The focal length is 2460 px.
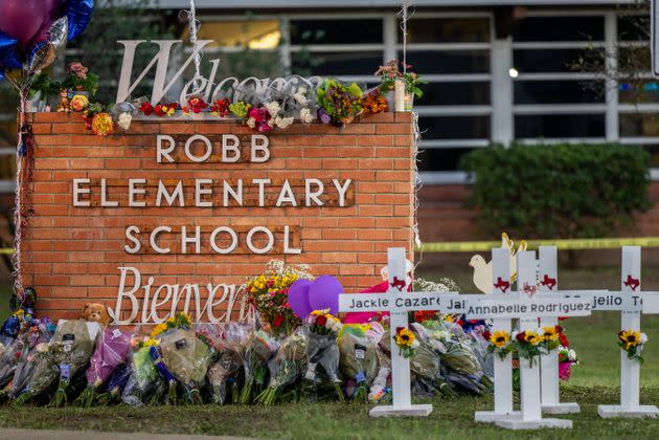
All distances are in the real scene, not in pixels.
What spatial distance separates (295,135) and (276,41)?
21974 mm

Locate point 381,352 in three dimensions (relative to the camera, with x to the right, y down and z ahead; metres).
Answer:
(0.37, 0.95, 17.61)

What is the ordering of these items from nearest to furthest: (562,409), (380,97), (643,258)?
(562,409), (380,97), (643,258)

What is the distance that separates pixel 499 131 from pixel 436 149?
43.5 inches

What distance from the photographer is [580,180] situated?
1480 inches

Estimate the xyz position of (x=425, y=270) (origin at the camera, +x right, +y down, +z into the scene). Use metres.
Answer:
(1.52, 0.81, 39.07)

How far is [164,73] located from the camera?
1973 cm

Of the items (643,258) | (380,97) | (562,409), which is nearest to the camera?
(562,409)

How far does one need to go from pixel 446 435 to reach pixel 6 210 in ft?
84.5

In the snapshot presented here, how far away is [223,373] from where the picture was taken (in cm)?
1723

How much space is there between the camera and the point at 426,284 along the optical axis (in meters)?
19.1

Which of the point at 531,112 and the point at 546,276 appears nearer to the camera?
the point at 546,276

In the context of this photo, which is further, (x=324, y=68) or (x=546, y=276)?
(x=324, y=68)

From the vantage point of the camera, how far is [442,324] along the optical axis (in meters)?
18.1

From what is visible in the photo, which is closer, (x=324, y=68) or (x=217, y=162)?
(x=217, y=162)

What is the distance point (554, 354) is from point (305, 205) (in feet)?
14.9

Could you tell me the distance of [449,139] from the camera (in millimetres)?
41651

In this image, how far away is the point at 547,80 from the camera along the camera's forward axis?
41805mm

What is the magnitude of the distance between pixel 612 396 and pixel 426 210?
2217cm

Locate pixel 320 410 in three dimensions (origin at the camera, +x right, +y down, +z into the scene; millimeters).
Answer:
(-58, 1237, 16027)

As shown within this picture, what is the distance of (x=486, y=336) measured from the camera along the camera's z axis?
14819 millimetres

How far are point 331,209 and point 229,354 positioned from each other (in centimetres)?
250

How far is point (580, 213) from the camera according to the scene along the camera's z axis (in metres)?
38.1
